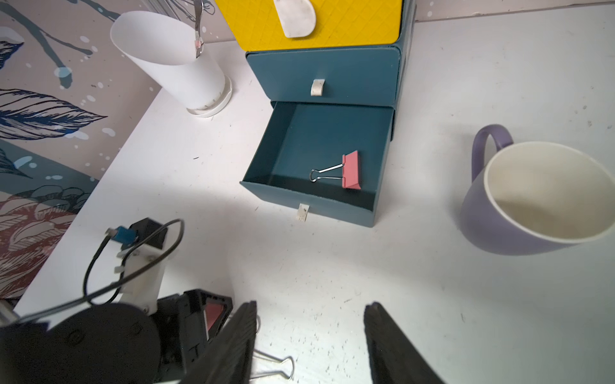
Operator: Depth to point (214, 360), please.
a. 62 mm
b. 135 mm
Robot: a
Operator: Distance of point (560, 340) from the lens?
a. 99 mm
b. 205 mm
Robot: b
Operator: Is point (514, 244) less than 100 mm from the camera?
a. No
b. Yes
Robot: a
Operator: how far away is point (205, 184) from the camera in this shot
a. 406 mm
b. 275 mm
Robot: a
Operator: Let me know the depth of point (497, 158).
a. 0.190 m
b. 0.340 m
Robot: a
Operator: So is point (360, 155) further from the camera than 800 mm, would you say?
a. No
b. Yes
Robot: a
